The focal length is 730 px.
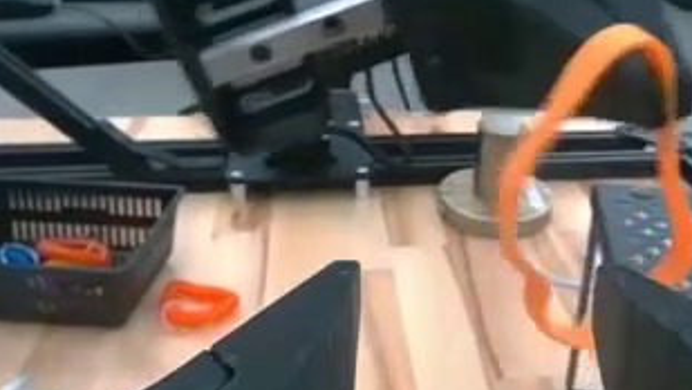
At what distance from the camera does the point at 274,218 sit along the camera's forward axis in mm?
609

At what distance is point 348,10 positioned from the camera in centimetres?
18.7

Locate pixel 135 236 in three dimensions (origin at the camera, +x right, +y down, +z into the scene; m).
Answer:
(-0.155, 0.030, 0.563)

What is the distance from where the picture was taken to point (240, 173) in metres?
0.638

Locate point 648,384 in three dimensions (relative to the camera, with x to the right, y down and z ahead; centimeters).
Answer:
(3.6, 2.2, 8.4)

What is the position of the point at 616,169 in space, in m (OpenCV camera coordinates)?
(0.257, -0.024, 0.663)

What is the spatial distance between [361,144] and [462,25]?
1.588 feet

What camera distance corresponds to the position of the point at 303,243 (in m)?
0.573

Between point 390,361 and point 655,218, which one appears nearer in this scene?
point 655,218

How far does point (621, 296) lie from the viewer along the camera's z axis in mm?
91

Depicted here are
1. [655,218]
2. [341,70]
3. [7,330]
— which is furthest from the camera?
[7,330]

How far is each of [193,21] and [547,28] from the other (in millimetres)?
93

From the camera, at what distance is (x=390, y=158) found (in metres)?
0.655

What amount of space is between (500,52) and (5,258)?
1.481 ft

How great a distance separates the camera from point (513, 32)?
15.9 cm

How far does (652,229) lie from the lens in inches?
12.62

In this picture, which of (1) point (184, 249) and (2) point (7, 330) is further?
(1) point (184, 249)

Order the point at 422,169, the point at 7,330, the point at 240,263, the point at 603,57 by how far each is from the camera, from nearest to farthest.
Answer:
the point at 603,57
the point at 7,330
the point at 240,263
the point at 422,169

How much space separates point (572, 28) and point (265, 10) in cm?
8.7

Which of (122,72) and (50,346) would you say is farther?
(122,72)

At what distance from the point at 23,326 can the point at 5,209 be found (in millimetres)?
120

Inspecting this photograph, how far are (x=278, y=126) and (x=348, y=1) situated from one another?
0.043 meters

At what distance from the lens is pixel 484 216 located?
22.61 inches
